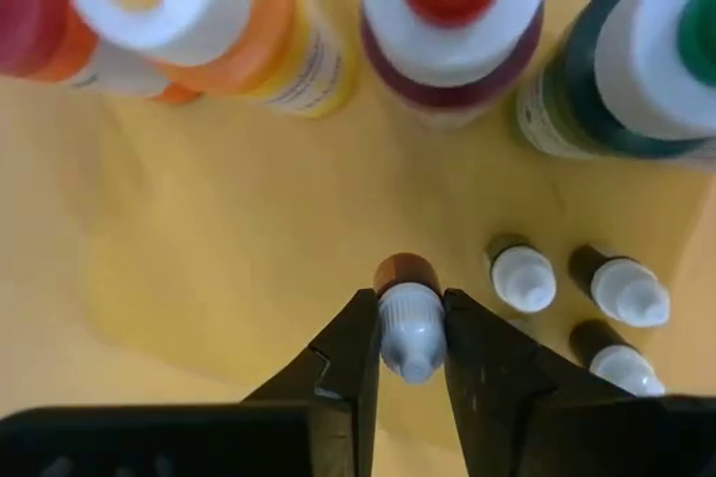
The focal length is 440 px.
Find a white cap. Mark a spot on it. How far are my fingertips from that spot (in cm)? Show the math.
Where the fingertips would meet: pixel (419, 316), depth ≈ 10.9 cm
White cap: pixel (410, 304), depth ≈ 10.0 cm
Forward = object depth - fingertip depth = 10.0 - 10.9 = -0.9 cm
Right of the fingertips ≈ -0.3 cm
Down from the fingertips ≈ -0.4 cm
Total distance = √(forward² + right² + down²) = √((-0.9)² + (-0.3)² + (-0.4)²) = 1.0 cm
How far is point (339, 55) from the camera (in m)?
0.13
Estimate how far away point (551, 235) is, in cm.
16.1
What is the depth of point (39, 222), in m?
0.19
